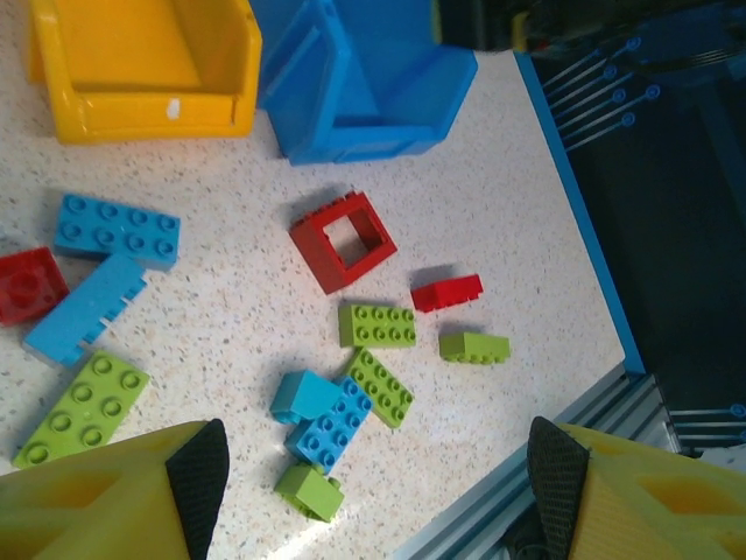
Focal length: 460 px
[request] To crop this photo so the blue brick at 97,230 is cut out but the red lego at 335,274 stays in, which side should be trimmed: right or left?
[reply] left
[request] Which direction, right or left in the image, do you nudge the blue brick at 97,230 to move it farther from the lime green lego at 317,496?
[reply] left
